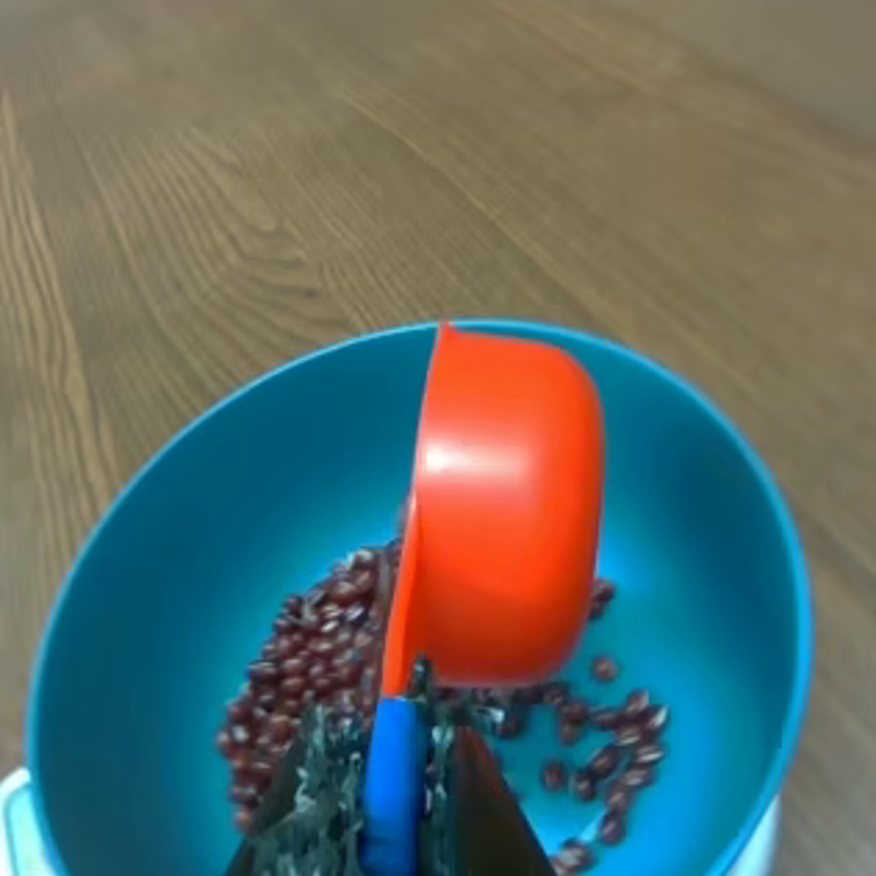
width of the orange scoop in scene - 2.9 centimetres
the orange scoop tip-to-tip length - 5.5 centimetres
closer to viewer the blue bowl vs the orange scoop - the orange scoop
